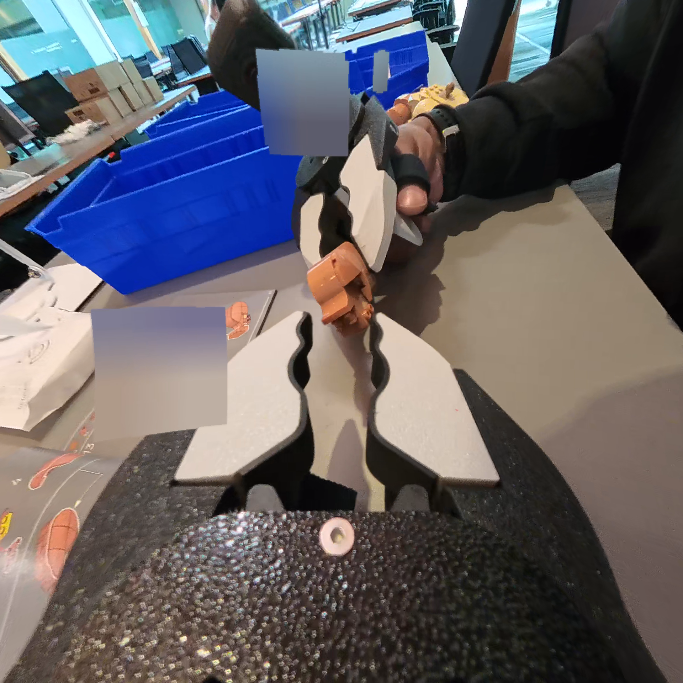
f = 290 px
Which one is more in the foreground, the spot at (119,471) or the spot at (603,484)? The spot at (119,471).
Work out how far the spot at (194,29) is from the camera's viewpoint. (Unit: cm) 436.2 centimetres.
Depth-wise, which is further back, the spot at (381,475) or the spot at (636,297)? The spot at (636,297).
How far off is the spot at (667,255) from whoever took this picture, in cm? 19.0 centimetres.
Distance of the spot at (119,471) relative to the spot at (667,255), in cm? 30.6 centimetres.
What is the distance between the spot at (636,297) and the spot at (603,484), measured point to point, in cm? 14.2 centimetres.
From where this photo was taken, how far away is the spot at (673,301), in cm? 19.0 centimetres.
